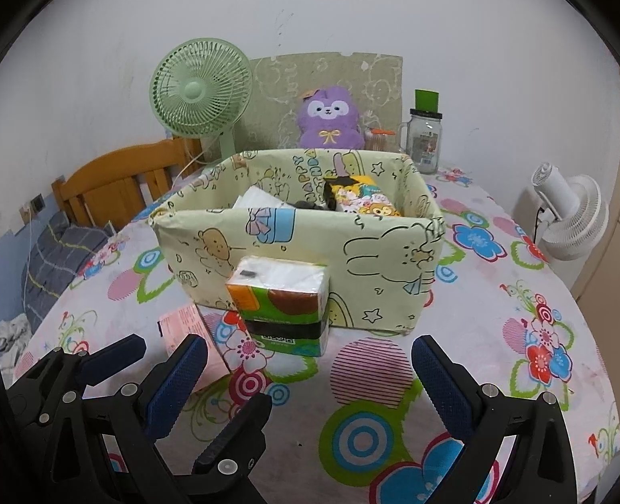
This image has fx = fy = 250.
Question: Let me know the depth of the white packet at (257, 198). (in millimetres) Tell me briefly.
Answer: 194 mm, roughly.

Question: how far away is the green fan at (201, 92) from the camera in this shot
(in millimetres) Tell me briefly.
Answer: The depth is 348 mm.

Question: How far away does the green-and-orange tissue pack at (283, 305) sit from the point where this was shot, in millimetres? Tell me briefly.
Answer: About 127 mm.

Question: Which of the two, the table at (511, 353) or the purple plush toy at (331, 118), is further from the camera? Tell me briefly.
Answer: It would be the purple plush toy.

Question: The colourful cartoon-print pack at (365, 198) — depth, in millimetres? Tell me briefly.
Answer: It's about 200 mm away.

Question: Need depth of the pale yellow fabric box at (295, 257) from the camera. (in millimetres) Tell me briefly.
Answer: 142 mm or so.

